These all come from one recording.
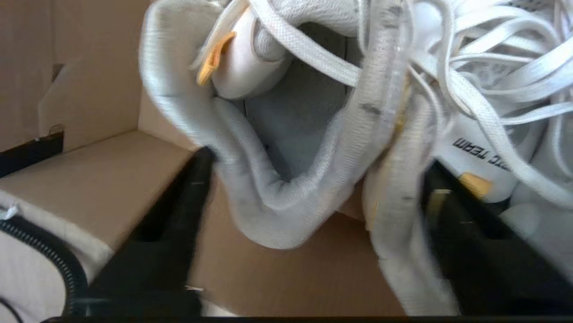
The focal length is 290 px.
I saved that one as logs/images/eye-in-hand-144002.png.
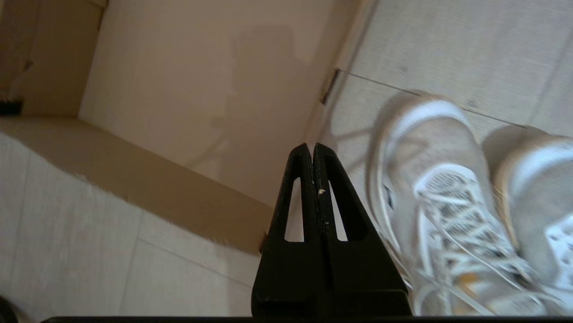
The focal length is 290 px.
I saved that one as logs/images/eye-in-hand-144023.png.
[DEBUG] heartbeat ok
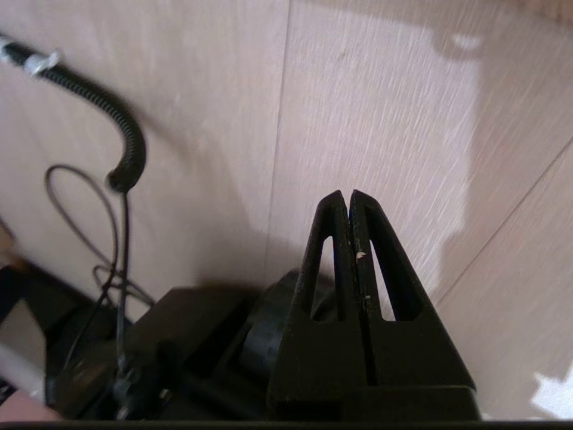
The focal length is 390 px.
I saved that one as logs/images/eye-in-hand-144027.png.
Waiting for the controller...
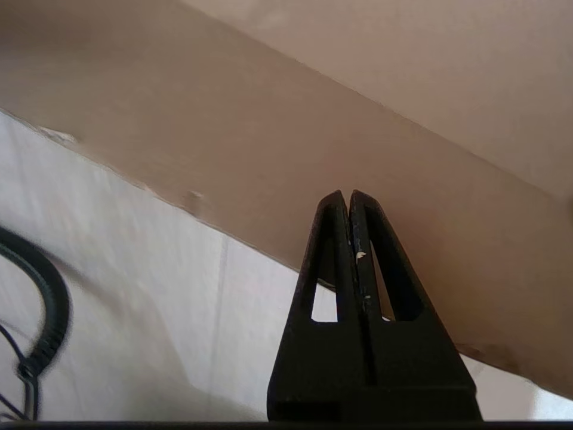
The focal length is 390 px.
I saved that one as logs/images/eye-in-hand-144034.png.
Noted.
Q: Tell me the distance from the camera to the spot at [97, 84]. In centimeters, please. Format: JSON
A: {"result_cm": 17.6}
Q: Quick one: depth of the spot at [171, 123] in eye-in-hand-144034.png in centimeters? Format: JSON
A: {"result_cm": 17.1}
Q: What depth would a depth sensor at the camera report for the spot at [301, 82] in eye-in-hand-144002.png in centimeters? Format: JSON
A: {"result_cm": 16.1}
